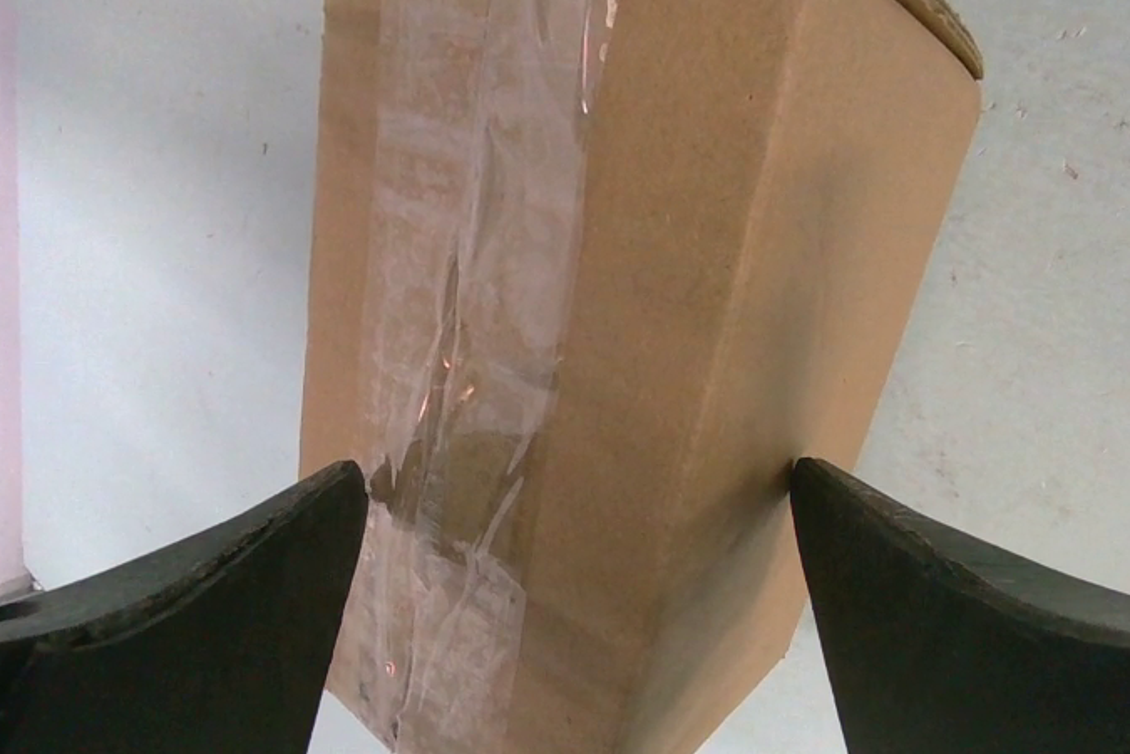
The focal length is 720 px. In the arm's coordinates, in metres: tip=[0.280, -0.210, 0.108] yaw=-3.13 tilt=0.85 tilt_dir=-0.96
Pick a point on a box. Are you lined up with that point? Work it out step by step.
Box: pixel (640, 168)
Going straight down, the gripper lands at: (577, 472)
Error right in the picture ≈ 0.029 m
Error up in the picture ≈ 0.058 m
Picture right, in the arm's axes = (cos(yaw), sin(yaw)) = (cos(-3.13), sin(-3.13)) = (-1.000, -0.012)
Picture up, in the arm's axes = (-sin(yaw), cos(yaw)) = (0.012, -1.000)
Move = error right × picture right + error up × picture up = 0.029 × (-1.000, -0.012) + 0.058 × (0.012, -1.000) = (-0.028, -0.058) m
Target = tip + move = (0.280, -0.210) + (-0.028, -0.058) = (0.252, -0.268) m
Distance to move = √((-0.028)² + (-0.058)²) = 0.064 m
Lined up (within 0.02 m)? 0.064 ≥ 0.02, so no
